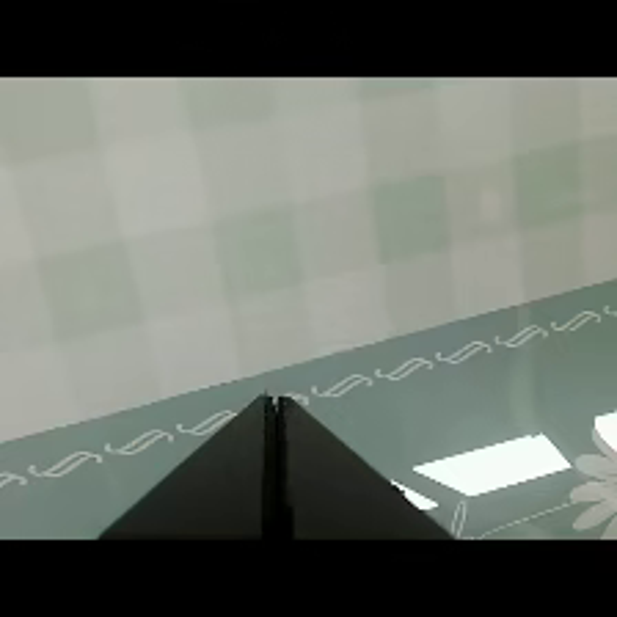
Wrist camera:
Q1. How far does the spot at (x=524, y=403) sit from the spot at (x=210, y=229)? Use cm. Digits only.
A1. 20.3

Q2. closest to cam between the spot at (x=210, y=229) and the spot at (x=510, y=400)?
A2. spot at (x=210, y=229)

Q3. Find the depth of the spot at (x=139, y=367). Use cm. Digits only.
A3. 31.0

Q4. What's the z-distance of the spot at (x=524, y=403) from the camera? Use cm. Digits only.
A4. 37.3

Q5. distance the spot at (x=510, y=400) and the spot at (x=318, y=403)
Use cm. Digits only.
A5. 11.4

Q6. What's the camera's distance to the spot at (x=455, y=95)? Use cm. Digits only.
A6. 32.0

